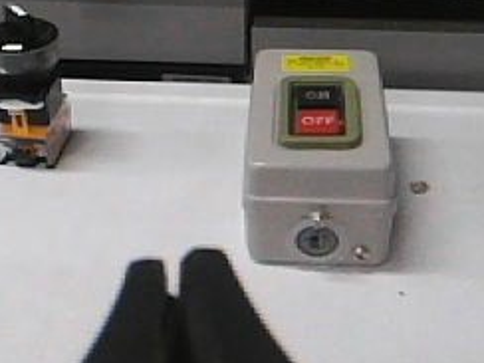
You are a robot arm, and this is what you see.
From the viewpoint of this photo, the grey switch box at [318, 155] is 37.9 centimetres away.
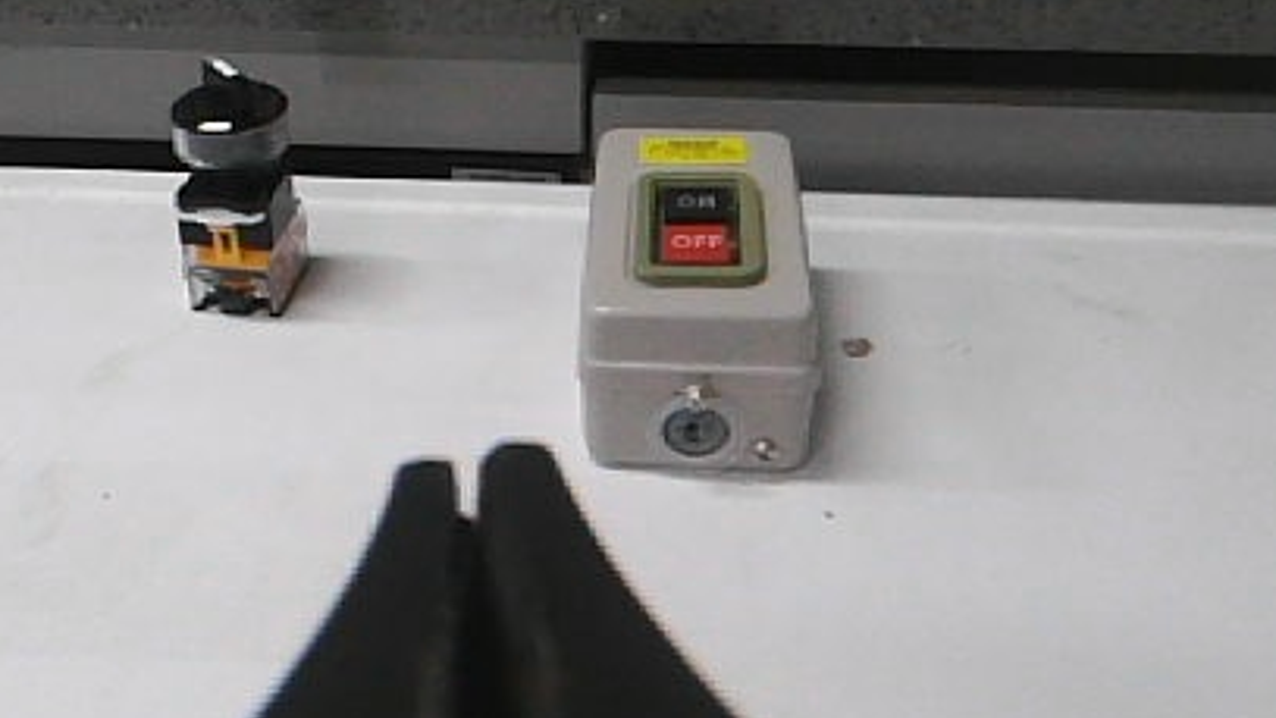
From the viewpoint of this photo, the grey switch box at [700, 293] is 38.1 centimetres away.
